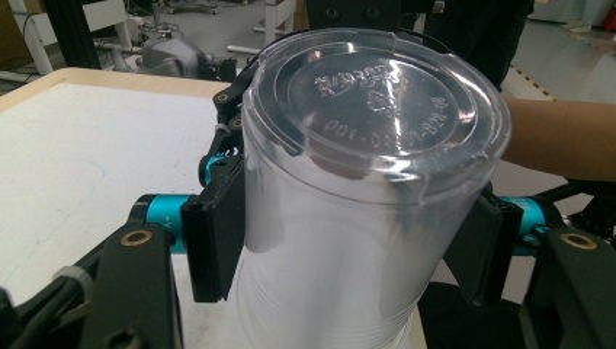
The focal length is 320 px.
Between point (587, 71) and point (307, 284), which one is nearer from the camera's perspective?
point (307, 284)

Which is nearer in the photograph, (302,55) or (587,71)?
(302,55)

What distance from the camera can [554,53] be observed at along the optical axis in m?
3.337

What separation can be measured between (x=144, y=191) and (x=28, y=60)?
2.486 m

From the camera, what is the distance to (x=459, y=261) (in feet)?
0.305

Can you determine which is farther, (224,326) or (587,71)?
(587,71)

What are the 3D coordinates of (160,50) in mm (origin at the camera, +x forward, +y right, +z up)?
(1797, -847, 713)

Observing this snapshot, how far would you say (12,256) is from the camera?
9.82 inches

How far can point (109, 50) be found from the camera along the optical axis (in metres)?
2.236

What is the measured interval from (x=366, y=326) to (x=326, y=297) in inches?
0.83

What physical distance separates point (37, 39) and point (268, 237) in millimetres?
2273

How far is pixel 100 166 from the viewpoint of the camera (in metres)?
0.350

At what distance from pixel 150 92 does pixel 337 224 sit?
1.744ft

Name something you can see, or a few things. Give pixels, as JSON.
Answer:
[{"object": "cup", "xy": [378, 109]}]

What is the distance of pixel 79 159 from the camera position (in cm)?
35.7

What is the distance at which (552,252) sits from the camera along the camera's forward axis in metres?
0.064

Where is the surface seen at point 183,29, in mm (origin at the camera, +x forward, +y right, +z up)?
(2933, -1165, 1354)

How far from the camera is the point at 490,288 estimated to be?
84 millimetres
